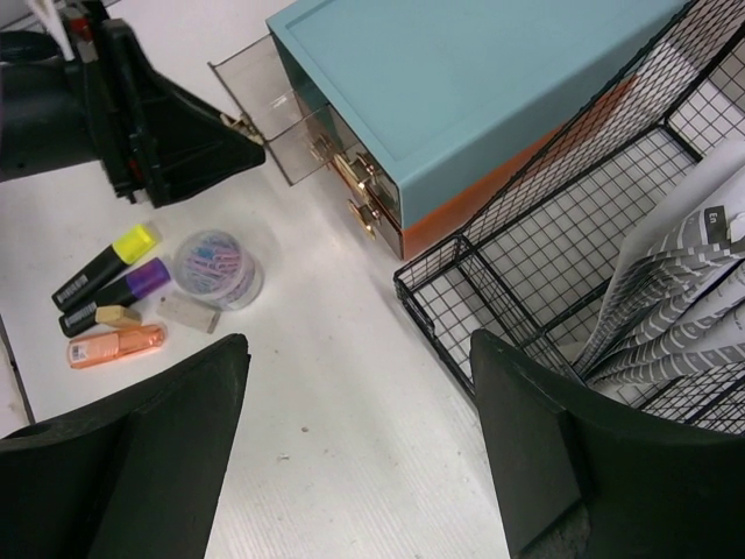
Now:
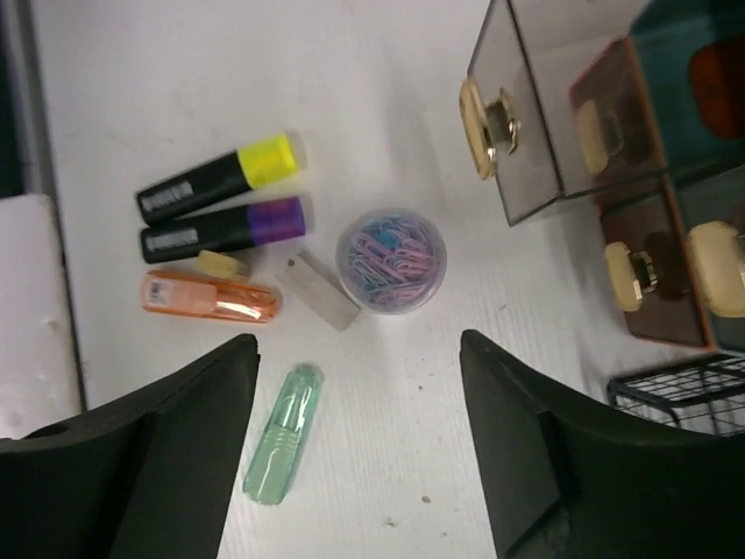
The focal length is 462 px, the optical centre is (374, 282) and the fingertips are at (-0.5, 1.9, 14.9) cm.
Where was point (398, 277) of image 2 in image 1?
[221, 274]
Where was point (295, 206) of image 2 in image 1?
[156, 264]
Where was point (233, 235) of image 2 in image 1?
[120, 297]
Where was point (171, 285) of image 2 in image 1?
[86, 344]
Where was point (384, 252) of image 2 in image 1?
[206, 261]
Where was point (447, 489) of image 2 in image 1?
[318, 418]
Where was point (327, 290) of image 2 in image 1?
[191, 308]
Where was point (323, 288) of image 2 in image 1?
[187, 307]
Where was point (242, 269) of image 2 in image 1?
[132, 315]
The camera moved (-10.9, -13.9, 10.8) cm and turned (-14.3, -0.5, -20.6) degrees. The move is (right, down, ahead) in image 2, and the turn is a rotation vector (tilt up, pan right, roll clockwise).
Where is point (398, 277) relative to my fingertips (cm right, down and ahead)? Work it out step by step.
Match in image 1: (221, 274)
Lens distortion: small
Without the rotation = (221, 274) rotated by (14.3, 0.5, 20.6) degrees = (252, 102)
Parallax in y = 102 - 277 = -175 px
Pixels from centre = 102 - 282 = -180 px
Depth = (focal length · move down - pixels from centre · move ahead) / parallax = (462 · (-13.9) - (-180) · 10.8) / (-175) = (-6421.8 - (-1944)) / (-175) = -4477.8 / (-175) = 25.6 cm
Right of the camera = (x - centre x) · depth / focal length = (398 - 374) · 25.6 / 462 = 1.3 cm
Down from the camera = (y - centre y) · depth / focal length = (277 - 282) · 25.6 / 462 = -0.3 cm
Offset = (right, down, depth) - fingertips = (1.3, -0.3, 25.6) - (-0.5, 1.9, 14.9) = (1.8, -2.2, 10.7) cm
Would the fingertips close on that exact spot? no
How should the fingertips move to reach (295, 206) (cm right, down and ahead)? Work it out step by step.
Match in image 1: (156, 264)
Lens distortion: small
Without the rotation = (156, 264) rotated by (14.3, 0.5, 20.6) degrees = (190, 66)
Parallax in y = 66 - 206 = -140 px
Pixels from centre = 66 - 282 = -216 px
Depth = (focal length · move down - pixels from centre · move ahead) / parallax = (462 · (-13.9) - (-216) · 10.8) / (-140) = (-6421.8 - (-2332.8)) / (-140) = -4089 / (-140) = 29.2 cm
Right of the camera = (x - centre x) · depth / focal length = (295 - 374) · 29.2 / 462 = -5.0 cm
Down from the camera = (y - centre y) · depth / focal length = (206 - 282) · 29.2 / 462 = -4.8 cm
Offset = (right, down, depth) - fingertips = (-5.0, -4.8, 29.2) - (-0.5, 1.9, 14.9) = (-4.5, -6.7, 14.3) cm
Would the fingertips close on that exact spot? no
